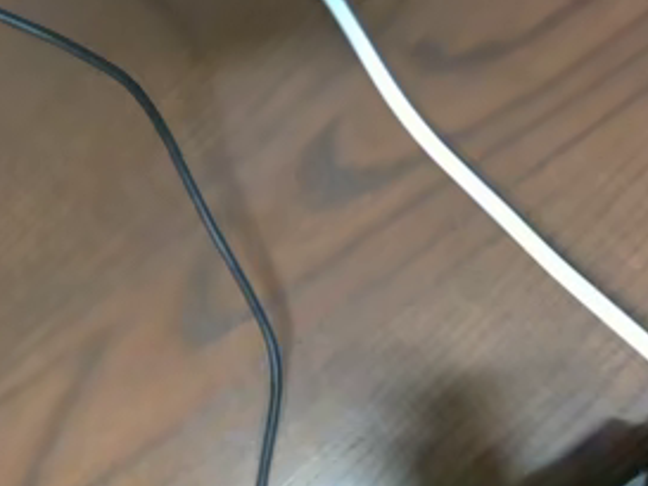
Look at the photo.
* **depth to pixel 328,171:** 38.4 centimetres
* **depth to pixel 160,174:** 39.4 centimetres
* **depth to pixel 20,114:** 40.7 centimetres
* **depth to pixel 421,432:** 36.8 centimetres
